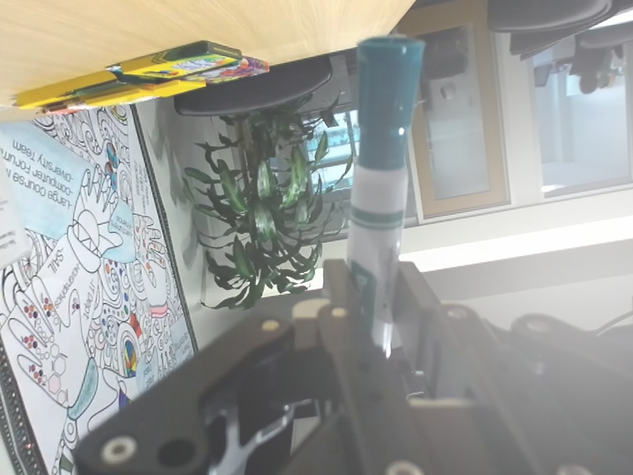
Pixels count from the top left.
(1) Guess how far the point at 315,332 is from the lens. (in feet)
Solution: 0.4
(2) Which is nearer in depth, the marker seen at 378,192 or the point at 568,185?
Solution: marker seen at 378,192
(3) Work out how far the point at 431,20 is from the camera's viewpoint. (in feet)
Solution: 15.3
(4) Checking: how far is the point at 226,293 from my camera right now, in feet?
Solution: 9.1
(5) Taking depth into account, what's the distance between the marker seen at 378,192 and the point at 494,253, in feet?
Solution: 14.9
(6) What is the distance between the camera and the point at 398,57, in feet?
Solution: 0.4
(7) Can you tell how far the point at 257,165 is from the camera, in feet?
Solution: 7.9
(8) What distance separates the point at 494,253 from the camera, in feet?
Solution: 14.5
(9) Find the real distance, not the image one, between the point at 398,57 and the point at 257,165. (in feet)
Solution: 7.6
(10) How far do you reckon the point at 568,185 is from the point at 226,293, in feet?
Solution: 12.4
